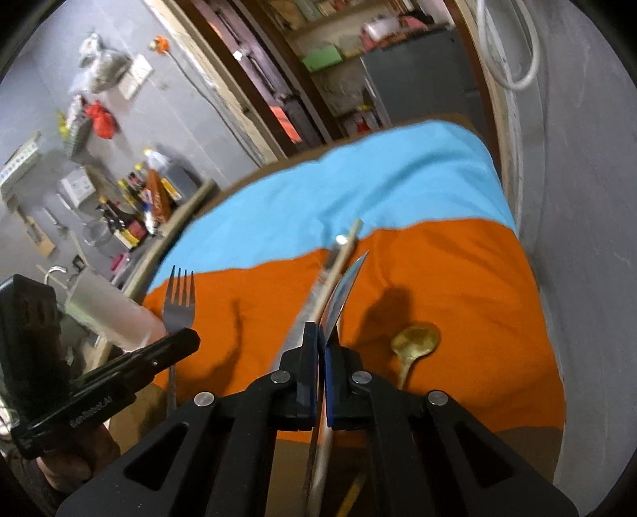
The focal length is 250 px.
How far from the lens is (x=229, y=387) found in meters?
0.160

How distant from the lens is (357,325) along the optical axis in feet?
0.498

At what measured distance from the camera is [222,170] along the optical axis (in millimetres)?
731

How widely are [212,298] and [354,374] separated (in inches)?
8.11

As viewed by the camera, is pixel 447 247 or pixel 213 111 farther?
pixel 213 111

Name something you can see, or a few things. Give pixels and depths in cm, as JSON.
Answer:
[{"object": "steel spoon", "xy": [342, 290], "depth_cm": 12.9}, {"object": "brass spoon", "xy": [416, 340], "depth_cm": 12.3}]

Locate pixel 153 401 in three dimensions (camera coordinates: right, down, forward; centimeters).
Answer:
(-16.9, 14.1, 18.3)

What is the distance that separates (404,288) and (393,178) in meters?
0.115

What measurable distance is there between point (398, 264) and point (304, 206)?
5.23 inches

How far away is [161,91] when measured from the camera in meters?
0.504

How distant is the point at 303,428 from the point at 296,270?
15.5 cm

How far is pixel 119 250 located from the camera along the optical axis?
0.836 metres

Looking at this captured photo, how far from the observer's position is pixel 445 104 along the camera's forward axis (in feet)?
2.318

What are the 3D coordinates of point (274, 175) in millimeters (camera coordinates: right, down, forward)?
(-59, -128, 327)

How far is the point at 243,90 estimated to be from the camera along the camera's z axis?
0.574 metres

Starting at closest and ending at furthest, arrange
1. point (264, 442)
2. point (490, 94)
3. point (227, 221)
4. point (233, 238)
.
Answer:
1. point (264, 442)
2. point (233, 238)
3. point (227, 221)
4. point (490, 94)

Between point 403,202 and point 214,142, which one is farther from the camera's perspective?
point 214,142

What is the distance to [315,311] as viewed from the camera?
0.544 ft
